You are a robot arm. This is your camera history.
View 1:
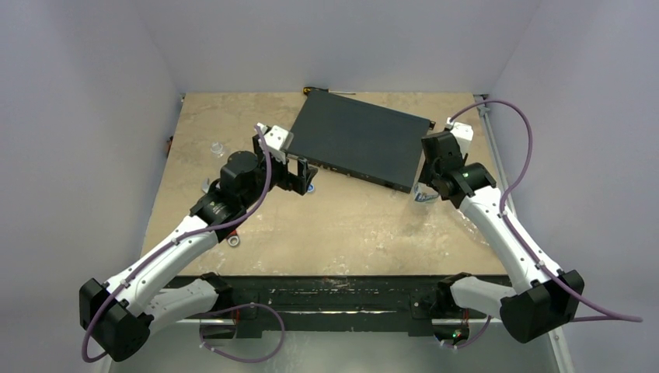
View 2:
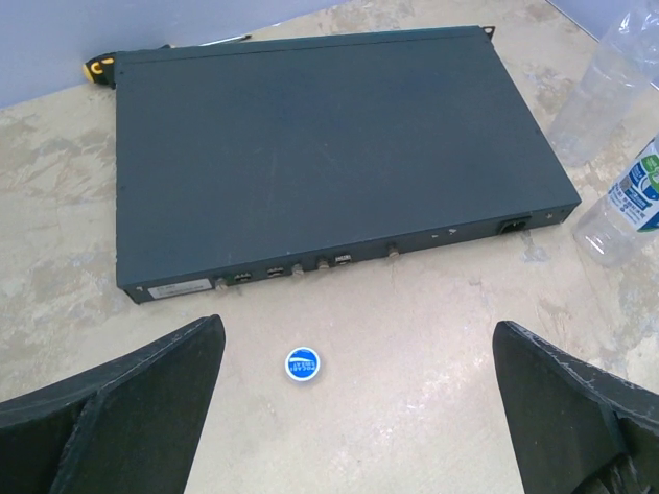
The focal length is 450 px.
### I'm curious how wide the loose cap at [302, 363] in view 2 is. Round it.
About 0.03 m.

